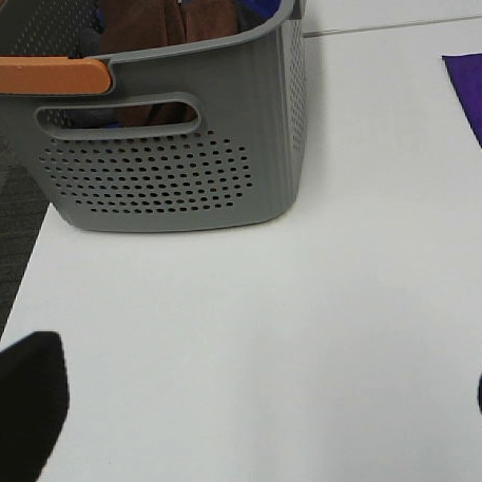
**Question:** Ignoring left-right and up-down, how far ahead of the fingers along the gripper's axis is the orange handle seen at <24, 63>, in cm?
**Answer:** 26.0

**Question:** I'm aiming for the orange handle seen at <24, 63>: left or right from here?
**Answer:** left

